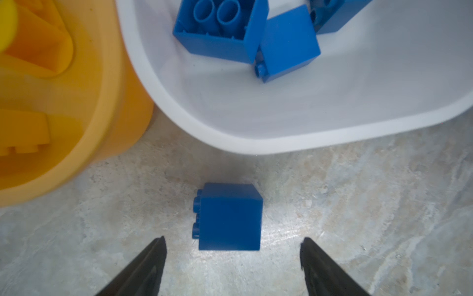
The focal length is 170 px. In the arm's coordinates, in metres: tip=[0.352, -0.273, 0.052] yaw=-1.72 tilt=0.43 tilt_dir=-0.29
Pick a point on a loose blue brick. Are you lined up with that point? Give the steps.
Loose blue brick: at (229, 217)
Where the gripper would land: (230, 239)
Gap right in the picture ~ -0.001 m
Gap up in the picture ~ 0.013 m
Picture right, in the arm's axes = (cos(yaw), sin(yaw)) = (cos(-1.72), sin(-1.72)) = (-0.149, -0.989)
Picture up, in the arm's axes = (-sin(yaw), cos(yaw)) = (0.989, -0.149)
Move = gap right * picture right + gap up * picture up = -0.001 * (-0.149, -0.989) + 0.013 * (0.989, -0.149) = (0.013, -0.001) m
New position = tip + move = (0.352, -0.273) + (0.013, -0.001) = (0.365, -0.274) m
Distance to move = sqrt(0.013**2 + (-0.001)**2) = 0.013 m
Lined up (within 0.02 m)? 0.013 < 0.02, so yes
